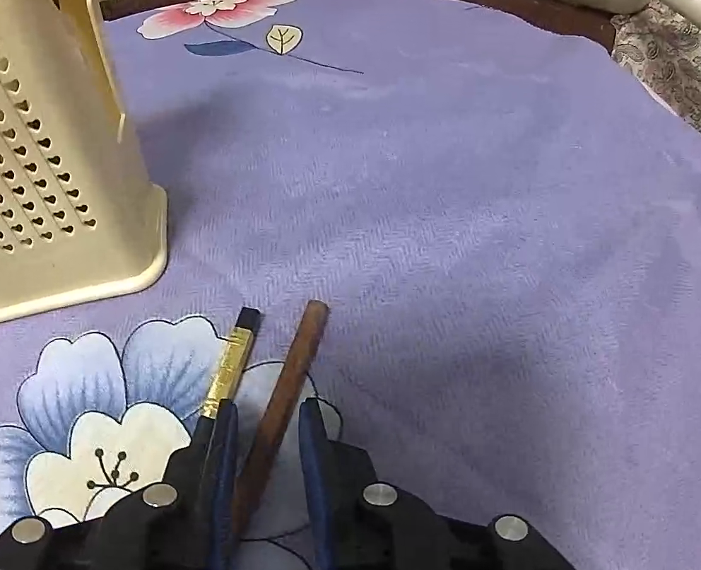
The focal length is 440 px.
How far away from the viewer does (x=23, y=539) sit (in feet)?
0.162

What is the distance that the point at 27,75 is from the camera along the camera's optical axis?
0.254 feet

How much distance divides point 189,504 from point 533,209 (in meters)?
0.167

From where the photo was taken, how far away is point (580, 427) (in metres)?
0.120

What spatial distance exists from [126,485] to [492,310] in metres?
0.133

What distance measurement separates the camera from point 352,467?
3.46 inches

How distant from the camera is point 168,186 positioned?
0.189m

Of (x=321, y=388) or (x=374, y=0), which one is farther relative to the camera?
(x=374, y=0)

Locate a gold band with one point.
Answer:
[227,370]

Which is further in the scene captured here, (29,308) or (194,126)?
(194,126)

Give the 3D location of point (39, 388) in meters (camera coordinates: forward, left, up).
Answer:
(0.126, 0.112, -0.038)

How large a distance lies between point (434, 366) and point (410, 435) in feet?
0.078

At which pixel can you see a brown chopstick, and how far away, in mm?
(280, 409), 126 mm

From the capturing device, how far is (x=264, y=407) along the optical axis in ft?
0.419

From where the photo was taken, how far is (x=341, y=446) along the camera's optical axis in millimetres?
95

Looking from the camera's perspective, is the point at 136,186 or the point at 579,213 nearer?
the point at 136,186

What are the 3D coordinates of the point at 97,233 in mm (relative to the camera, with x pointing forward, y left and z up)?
(130, 85, 19)

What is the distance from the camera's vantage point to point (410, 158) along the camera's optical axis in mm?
197

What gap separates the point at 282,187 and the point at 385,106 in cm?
8.6

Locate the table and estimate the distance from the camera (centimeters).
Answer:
(512, 211), 17.3 centimeters
